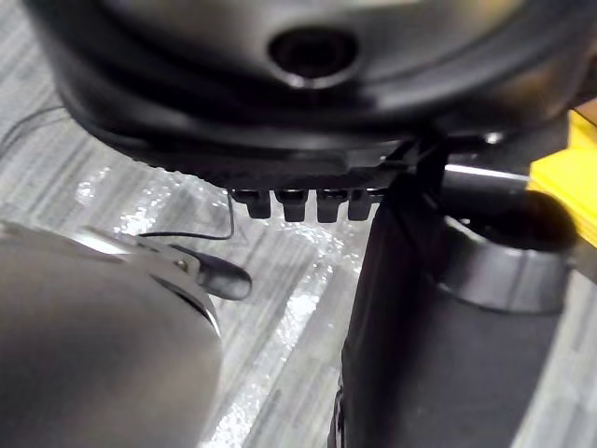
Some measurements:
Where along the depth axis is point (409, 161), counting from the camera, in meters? Approx. 0.060 meters.
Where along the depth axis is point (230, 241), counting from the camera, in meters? Approx. 0.601 meters.
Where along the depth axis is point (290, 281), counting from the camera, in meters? Approx. 0.617 meters.
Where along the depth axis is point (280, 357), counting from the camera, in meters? Approx. 0.606 meters.
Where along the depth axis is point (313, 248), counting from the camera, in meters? Approx. 0.629 meters.
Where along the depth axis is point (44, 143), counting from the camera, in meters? Approx. 0.571 meters.
